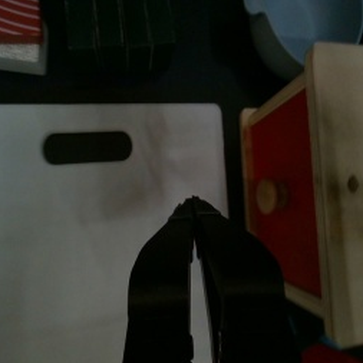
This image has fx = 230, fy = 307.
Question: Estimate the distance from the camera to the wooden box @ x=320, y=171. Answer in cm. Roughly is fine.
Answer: It's about 14 centimetres away.

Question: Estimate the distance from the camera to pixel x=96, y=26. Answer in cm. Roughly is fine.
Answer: It's about 19 centimetres away.

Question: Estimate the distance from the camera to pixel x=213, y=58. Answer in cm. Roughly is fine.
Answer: It's about 25 centimetres away.

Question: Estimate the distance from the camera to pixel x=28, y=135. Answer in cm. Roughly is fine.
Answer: It's about 20 centimetres away.

